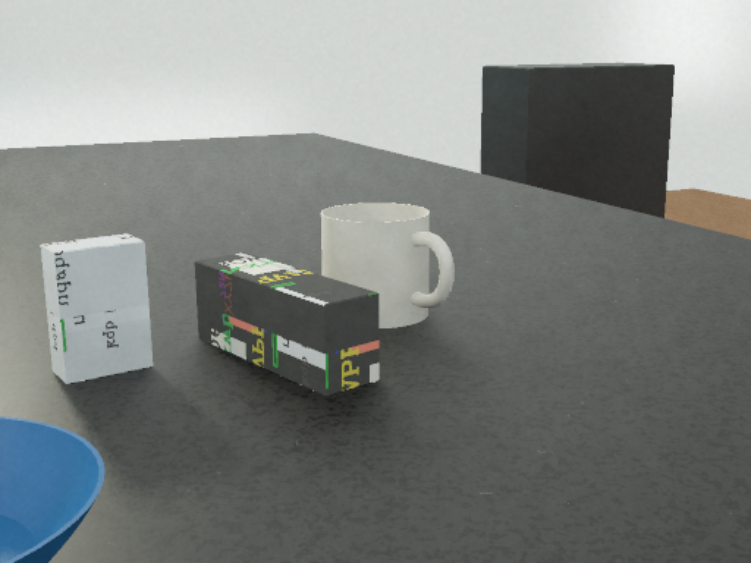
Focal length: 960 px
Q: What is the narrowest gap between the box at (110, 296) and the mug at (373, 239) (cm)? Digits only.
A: 14.2
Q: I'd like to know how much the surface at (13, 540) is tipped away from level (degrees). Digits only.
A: 0
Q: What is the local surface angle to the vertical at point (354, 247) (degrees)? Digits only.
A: 0
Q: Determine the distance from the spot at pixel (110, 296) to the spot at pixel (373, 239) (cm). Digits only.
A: 18.3
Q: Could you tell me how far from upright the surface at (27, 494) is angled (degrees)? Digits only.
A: 42
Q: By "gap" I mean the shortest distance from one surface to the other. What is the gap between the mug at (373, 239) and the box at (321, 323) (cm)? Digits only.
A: 5.2
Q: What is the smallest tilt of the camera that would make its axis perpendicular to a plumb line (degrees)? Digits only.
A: 14
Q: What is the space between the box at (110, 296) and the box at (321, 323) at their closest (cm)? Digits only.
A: 4.8
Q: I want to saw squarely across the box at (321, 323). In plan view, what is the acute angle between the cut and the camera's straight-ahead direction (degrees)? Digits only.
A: 50
